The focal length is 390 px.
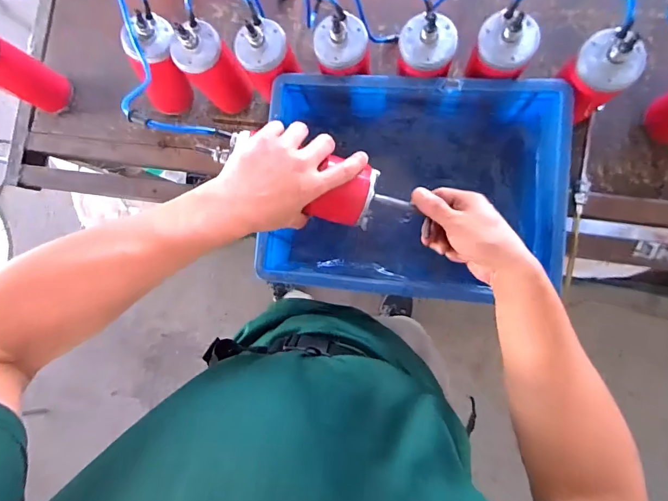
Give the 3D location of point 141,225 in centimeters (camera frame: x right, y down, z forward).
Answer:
(-16.8, -2.2, 33.9)

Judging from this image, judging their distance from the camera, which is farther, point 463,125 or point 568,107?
point 463,125

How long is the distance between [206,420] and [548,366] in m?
0.324

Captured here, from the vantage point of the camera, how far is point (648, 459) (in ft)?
4.587

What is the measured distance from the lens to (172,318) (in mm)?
1478

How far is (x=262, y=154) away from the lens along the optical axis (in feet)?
1.326

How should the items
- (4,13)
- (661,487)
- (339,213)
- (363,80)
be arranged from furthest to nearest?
1. (4,13)
2. (661,487)
3. (363,80)
4. (339,213)

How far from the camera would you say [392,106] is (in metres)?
0.583

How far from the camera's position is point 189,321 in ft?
4.906

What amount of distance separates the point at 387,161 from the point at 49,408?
4.898 feet

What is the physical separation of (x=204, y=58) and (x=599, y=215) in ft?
2.118

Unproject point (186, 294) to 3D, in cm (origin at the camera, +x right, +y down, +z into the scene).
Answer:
(-56.1, 16.6, 148.9)

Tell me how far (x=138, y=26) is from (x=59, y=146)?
1.167ft

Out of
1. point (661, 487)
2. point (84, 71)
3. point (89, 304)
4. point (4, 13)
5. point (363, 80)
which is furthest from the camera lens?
point (4, 13)

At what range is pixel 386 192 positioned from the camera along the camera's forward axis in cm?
62.5

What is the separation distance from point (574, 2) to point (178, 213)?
71.0cm

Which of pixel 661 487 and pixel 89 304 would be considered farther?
pixel 661 487

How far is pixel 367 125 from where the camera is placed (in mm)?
600

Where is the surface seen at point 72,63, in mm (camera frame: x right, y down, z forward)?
(-523, -374, 763)

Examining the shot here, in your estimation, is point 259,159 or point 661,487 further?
point 661,487

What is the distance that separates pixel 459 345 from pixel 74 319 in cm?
129.4

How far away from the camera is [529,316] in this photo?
0.415 metres

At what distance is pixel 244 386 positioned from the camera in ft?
1.067
